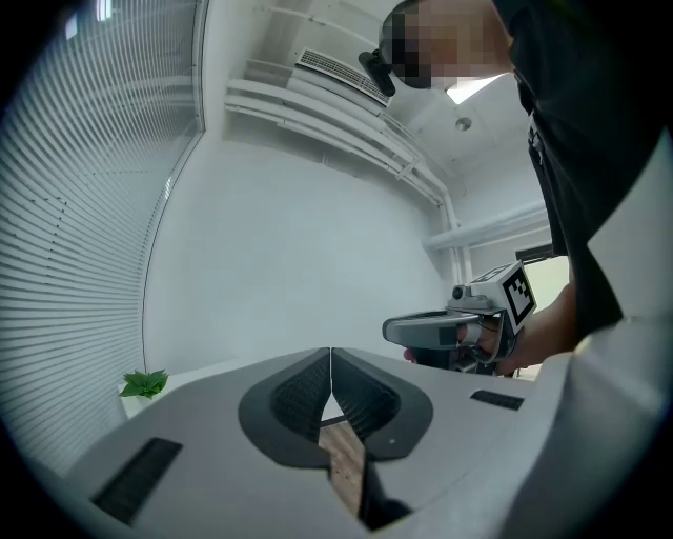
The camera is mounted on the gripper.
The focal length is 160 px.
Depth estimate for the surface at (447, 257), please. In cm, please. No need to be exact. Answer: Looks like 226cm.
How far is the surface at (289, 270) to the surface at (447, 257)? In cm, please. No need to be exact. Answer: About 242cm apart.
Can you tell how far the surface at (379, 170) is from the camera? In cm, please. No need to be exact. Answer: Close to 201cm.
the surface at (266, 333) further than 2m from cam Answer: no
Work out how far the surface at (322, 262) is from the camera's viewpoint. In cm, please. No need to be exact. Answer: That's 139cm.
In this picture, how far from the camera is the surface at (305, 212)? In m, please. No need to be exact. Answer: 1.39m from the camera.
